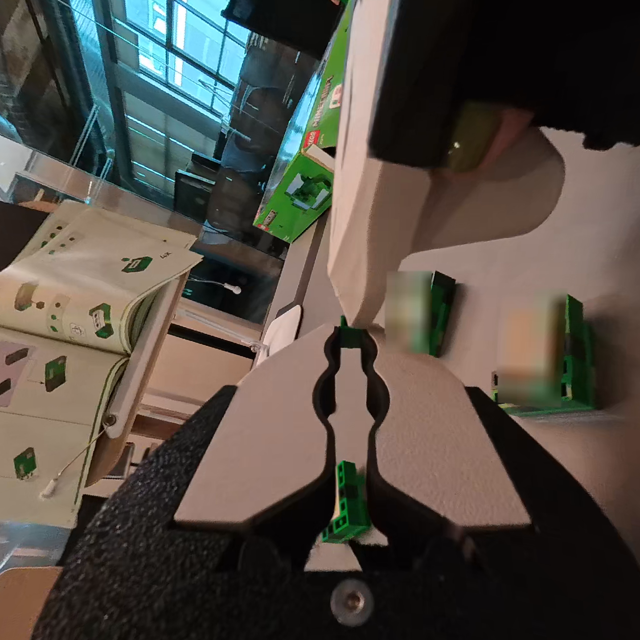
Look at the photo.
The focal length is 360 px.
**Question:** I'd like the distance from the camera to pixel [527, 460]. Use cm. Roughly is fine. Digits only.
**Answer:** 7

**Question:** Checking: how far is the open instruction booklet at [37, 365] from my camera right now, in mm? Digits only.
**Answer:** 402

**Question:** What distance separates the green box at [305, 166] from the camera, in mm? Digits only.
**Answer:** 464

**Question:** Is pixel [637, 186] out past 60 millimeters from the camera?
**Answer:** Yes

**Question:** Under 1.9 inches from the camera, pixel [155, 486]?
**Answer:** No

